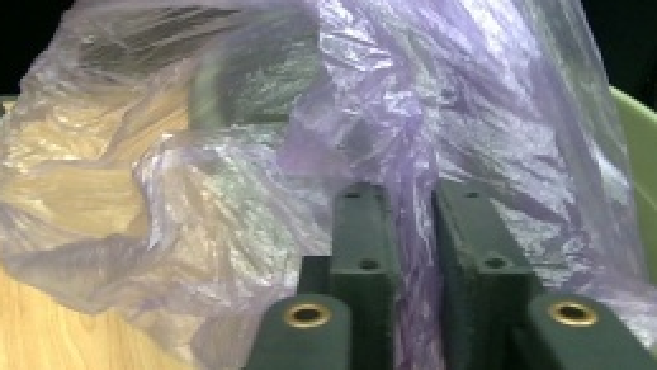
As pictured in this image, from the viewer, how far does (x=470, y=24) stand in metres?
0.150

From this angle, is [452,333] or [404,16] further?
[404,16]

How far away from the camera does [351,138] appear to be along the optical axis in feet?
0.411

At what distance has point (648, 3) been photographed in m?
1.411

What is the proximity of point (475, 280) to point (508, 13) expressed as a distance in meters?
0.109

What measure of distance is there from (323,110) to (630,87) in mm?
1645

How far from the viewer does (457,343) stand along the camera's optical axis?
0.081 metres

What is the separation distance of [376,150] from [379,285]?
1.98 inches

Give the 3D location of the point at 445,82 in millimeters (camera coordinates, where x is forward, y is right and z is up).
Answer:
(139, 30, 26)

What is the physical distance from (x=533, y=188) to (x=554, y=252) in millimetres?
17

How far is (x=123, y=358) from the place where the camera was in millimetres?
321

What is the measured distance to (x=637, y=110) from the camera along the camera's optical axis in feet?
0.845

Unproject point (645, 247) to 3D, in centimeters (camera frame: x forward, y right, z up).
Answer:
(24.4, 14.5, -2.8)

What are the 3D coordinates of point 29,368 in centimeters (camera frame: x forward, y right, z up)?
(30.6, -16.1, -9.9)

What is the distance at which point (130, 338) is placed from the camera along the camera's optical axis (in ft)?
1.088

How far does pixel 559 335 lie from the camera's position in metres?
0.064

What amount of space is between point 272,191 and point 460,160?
0.048 meters

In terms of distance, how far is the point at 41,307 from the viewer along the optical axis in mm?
338

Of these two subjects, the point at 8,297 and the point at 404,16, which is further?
the point at 8,297

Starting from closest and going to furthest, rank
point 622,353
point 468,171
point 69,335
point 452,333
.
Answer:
point 622,353 < point 452,333 < point 468,171 < point 69,335

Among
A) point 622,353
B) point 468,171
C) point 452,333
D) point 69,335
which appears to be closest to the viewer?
point 622,353

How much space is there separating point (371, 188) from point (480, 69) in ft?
0.181

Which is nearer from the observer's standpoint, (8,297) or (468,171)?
(468,171)
